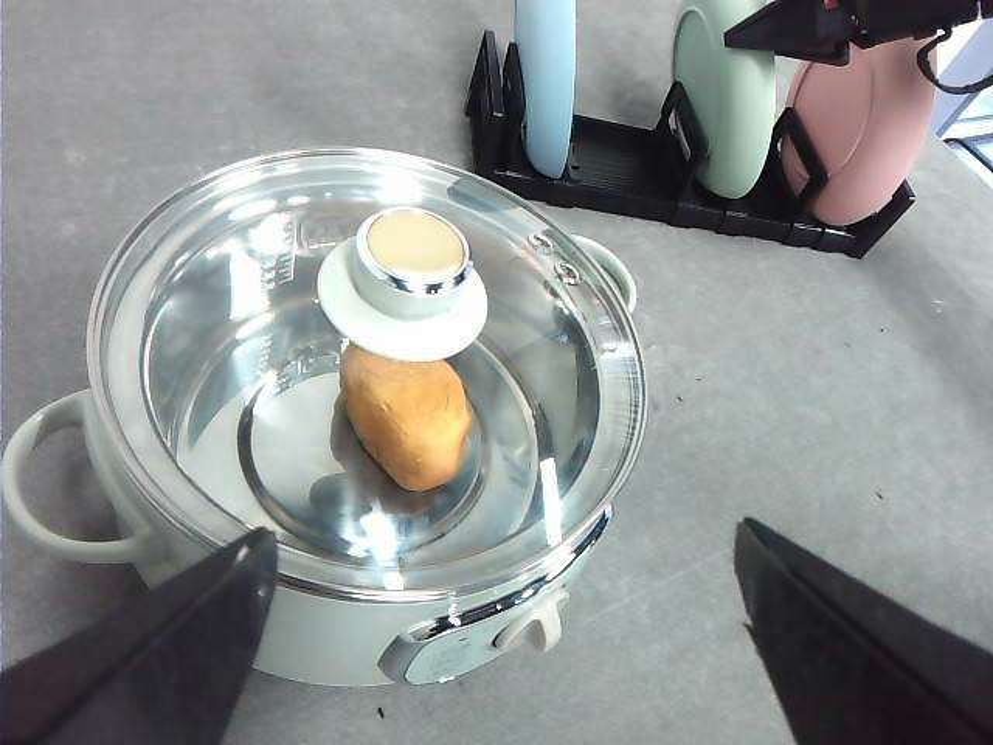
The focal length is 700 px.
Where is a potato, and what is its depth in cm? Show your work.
Pixel: (408, 407)
Edges: (347, 411), (468, 432)
Apparent size = sqrt((468 - 347)^2 + (432 - 411)^2) = 123 px
Actual size: about 6.5 cm
Depth = focal length * actual size / apparent size = 700 * 6.5 / 123 = 37.0 cm
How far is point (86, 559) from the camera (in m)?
0.250
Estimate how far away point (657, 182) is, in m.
0.680
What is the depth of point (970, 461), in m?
0.591
